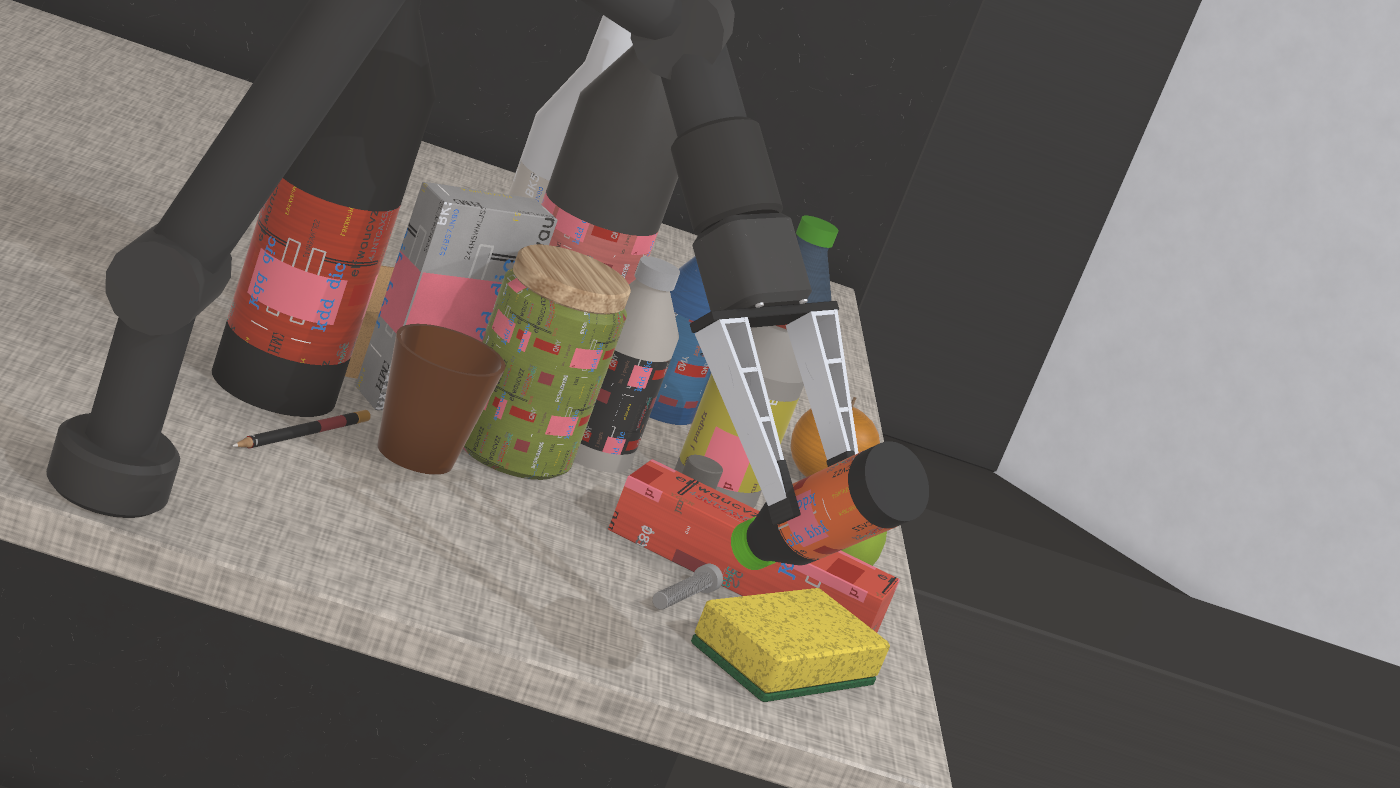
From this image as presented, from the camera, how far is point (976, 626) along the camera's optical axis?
3213mm

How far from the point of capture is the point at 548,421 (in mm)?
1651

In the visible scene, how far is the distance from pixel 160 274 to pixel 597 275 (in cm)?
38.2

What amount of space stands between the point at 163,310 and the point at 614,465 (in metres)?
0.45

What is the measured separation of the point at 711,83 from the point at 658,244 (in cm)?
86.6

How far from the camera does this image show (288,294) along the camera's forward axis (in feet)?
5.24

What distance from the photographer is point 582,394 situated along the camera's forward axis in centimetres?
165.5

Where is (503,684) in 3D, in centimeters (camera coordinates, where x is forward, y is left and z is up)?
(143.6, 11.7, -17.4)

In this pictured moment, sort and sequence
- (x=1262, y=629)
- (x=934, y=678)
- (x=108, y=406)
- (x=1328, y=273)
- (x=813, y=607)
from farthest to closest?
(x=1328, y=273) → (x=1262, y=629) → (x=934, y=678) → (x=813, y=607) → (x=108, y=406)

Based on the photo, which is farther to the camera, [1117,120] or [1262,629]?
[1117,120]

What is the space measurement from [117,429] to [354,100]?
281 millimetres

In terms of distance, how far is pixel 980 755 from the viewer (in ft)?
10.77

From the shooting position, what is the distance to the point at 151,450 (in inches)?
55.96

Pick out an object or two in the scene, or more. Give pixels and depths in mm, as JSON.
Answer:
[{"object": "bottle", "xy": [633, 370], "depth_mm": 1703}, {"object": "bolt", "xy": [690, 586], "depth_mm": 1572}]

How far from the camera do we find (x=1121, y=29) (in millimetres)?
4296

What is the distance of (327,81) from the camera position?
132.6cm

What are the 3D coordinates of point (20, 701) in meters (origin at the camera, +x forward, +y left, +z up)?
(2.537, 0.718, -0.325)

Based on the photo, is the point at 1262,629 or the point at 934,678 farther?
the point at 1262,629
